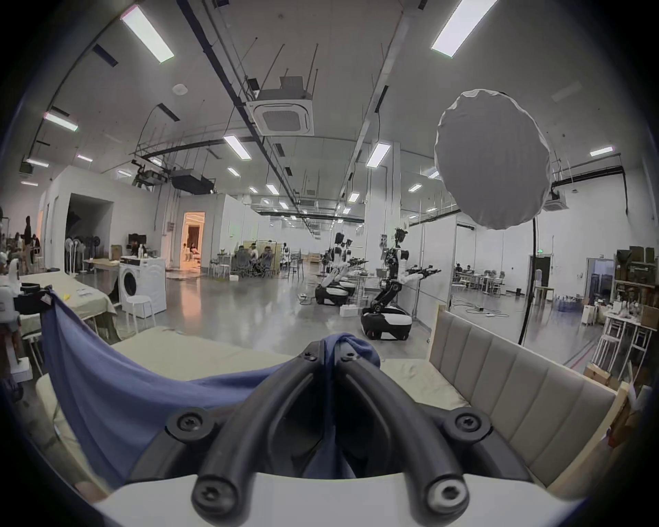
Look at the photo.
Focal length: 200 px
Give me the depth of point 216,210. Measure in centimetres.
roughly 642.3 cm

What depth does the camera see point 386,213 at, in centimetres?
roughly 612.9 cm

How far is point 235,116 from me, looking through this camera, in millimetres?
roughly 4280 mm

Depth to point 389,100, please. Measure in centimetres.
roughly 366.7 cm

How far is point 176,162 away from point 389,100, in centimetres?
roughly 767.8 cm

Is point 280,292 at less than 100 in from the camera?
nope

